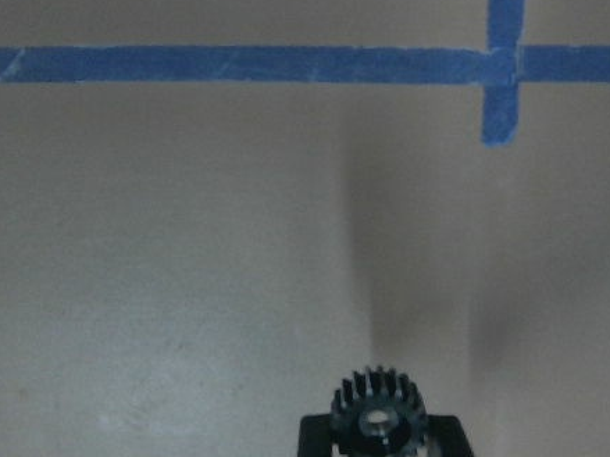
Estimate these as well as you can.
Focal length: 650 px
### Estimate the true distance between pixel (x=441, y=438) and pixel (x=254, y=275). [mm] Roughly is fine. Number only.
74

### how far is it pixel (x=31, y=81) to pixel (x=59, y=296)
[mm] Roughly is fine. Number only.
64

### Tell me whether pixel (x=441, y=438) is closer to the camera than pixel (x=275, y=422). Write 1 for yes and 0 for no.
1

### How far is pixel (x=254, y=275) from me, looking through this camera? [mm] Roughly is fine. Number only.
192

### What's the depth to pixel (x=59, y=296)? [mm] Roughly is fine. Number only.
199

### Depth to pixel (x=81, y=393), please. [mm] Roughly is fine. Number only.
203

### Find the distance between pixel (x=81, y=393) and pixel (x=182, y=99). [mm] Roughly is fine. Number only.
96

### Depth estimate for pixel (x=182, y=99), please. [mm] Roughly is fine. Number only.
186

